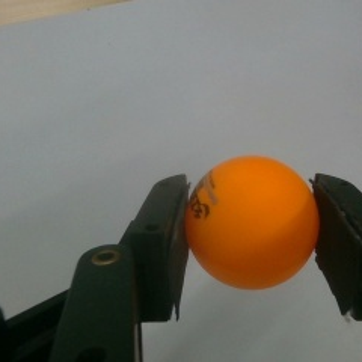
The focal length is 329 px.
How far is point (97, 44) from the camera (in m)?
0.260
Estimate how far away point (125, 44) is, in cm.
26.8
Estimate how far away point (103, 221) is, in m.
0.188
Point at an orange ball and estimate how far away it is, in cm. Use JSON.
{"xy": [250, 222], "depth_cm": 7.2}
